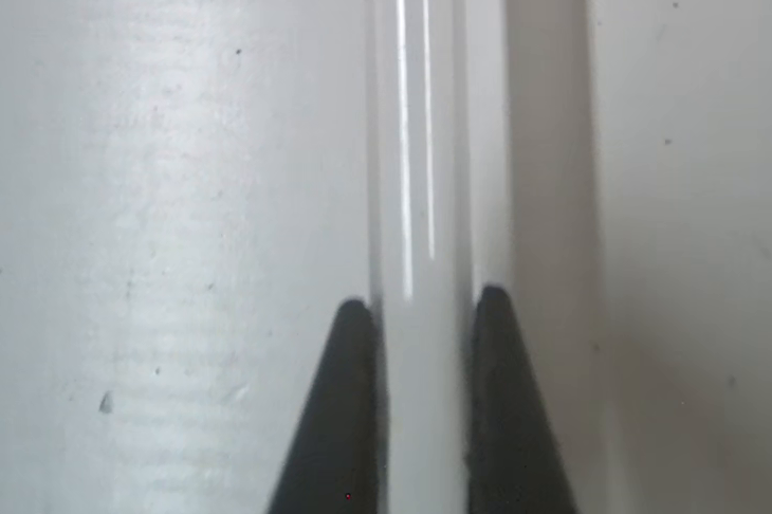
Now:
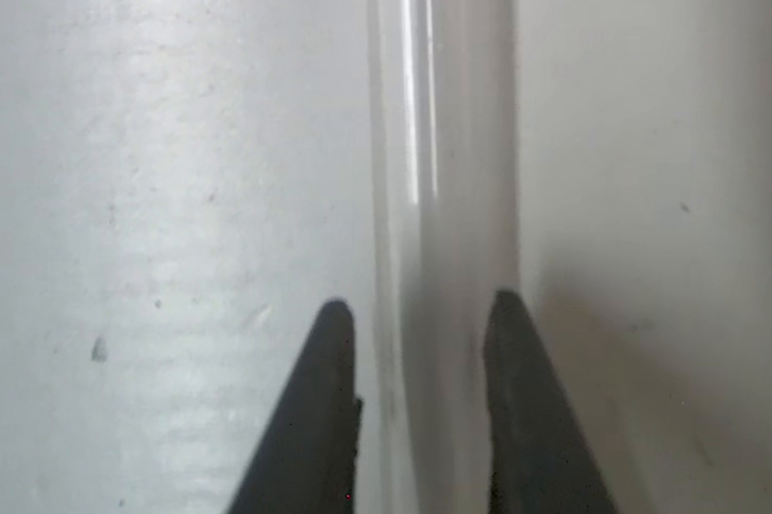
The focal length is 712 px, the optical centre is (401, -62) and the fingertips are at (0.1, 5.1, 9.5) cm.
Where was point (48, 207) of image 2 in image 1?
[78, 277]
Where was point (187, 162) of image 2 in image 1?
[195, 254]
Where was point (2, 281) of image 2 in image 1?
[35, 334]
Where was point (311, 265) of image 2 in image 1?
[285, 355]
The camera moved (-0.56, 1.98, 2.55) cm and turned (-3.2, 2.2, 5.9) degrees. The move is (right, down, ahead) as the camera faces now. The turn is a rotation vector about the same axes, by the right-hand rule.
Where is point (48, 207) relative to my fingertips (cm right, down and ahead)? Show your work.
Same point in image 1: (78, 277)
Lens distortion: small, but non-square pixels can throw off triangulation
Estimated depth ≈ 11.3 cm
Right of the camera ≈ -5.6 cm
Down from the camera ≈ 4.0 cm
From the fingertips = (right, down, depth) − fingertips = (-5.6, 4.0, 11.3) − (0.1, 5.1, 9.5) = (-5.7, -1.1, 1.8) cm
Would closing now pinch that exact spot? no
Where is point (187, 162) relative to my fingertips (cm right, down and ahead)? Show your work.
Same point in image 1: (195, 254)
Lens distortion: small, but non-square pixels can throw off triangulation
Estimated depth ≈ 11.2 cm
Right of the camera ≈ -3.4 cm
Down from the camera ≈ 3.3 cm
From the fingertips = (right, down, depth) − fingertips = (-3.4, 3.3, 11.2) − (0.1, 5.1, 9.5) = (-3.5, -1.8, 1.7) cm
Would closing now pinch that exact spot? no
